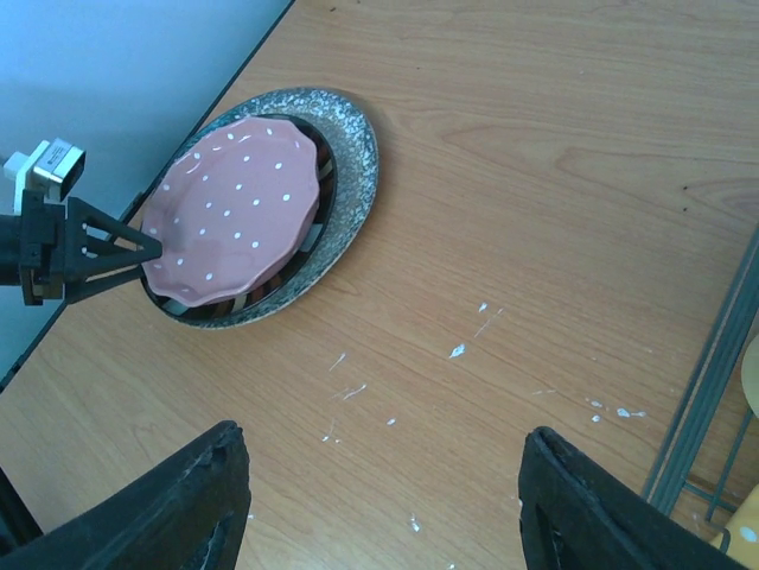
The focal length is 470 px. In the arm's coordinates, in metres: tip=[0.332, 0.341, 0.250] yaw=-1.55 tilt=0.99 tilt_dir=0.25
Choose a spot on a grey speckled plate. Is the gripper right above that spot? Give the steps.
Grey speckled plate: pixel (346, 130)
Going straight down, the gripper lands at: (511, 491)
Gap right in the image ≈ -0.114 m
Gap up in the image ≈ 0.323 m
Image right, in the arm's axes = (cos(yaw), sin(yaw)) = (cos(-1.55), sin(-1.55)) = (0.021, -1.000)
Image up, in the arm's axes = (-sin(yaw), cos(yaw)) = (1.000, 0.021)
Move = gap right × image right + gap up × image up = -0.114 × (0.021, -1.000) + 0.323 × (1.000, 0.021) = (0.321, 0.121) m
New position = tip + move = (0.332, 0.341) + (0.321, 0.121) = (0.653, 0.462) m
Distance to move = √(0.321² + 0.121²) = 0.343 m
Lined up (within 0.02 m)? 0.343 ≥ 0.02, so no
